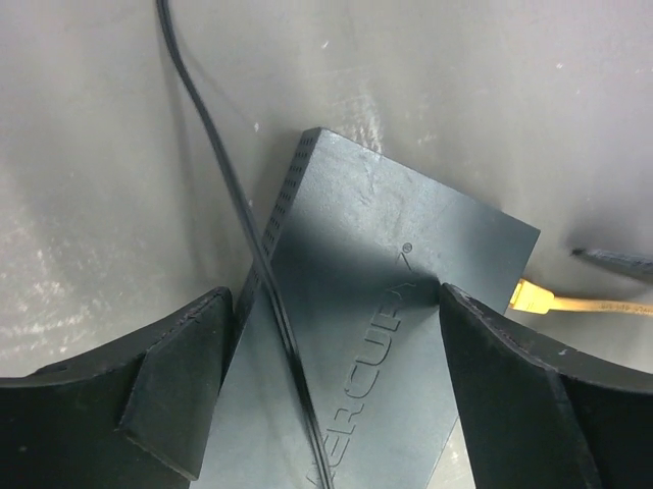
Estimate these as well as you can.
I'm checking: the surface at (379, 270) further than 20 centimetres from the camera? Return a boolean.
False

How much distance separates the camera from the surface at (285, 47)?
13.9 centimetres or so.

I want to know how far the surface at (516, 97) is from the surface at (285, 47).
It's about 10.0 centimetres.

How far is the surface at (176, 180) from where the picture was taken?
It's roughly 13.9 centimetres from the lens.

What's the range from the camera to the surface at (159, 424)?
Around 9.1 centimetres.

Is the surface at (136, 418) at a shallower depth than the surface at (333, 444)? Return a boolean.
True

